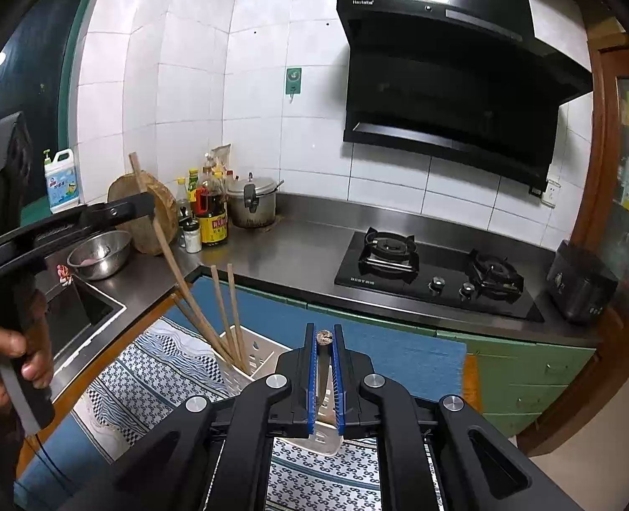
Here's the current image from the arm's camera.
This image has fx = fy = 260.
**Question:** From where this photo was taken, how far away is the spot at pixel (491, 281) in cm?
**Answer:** 76.1 cm.

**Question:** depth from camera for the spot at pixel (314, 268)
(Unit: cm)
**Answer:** 82.2 cm.

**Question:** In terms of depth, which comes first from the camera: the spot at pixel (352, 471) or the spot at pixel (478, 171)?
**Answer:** The spot at pixel (352, 471).

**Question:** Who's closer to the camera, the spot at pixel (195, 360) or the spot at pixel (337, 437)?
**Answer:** The spot at pixel (337, 437).

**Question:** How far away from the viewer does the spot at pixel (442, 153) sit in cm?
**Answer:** 85.3 cm.

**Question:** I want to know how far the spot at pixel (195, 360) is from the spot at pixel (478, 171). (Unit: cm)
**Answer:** 116.4 cm.

